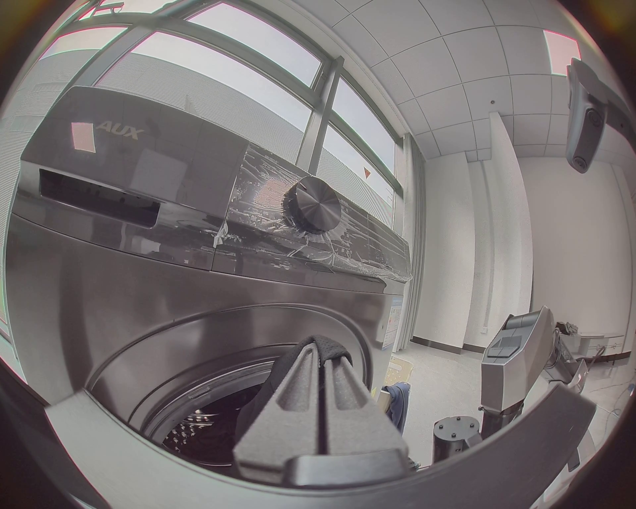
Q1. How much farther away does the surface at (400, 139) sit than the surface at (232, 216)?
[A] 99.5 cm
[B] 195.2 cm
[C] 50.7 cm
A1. B

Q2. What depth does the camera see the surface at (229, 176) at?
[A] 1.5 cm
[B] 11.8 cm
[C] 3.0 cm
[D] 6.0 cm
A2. B

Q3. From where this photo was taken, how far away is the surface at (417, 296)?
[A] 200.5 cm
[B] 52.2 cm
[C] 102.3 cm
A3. A

